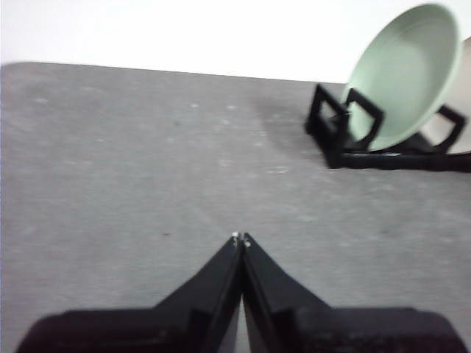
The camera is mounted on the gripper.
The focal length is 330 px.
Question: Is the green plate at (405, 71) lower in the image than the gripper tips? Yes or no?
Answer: No.

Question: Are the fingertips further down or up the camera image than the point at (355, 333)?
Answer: The fingertips are further up in the camera image.

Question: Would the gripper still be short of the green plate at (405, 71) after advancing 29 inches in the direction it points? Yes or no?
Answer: No.

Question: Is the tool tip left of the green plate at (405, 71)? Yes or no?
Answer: Yes.

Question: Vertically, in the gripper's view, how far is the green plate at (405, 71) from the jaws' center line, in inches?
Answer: Target offset 1.8 inches up.

